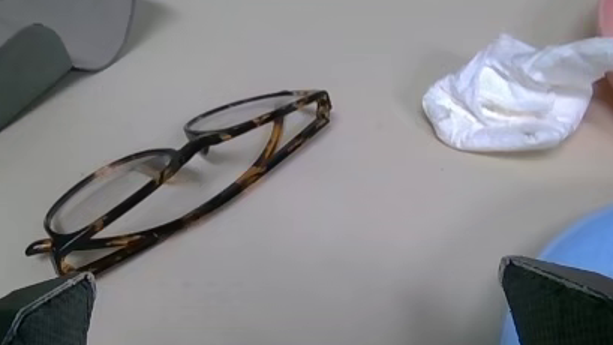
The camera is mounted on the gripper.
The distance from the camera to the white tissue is 232 mm.
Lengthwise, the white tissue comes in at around 66 mm.
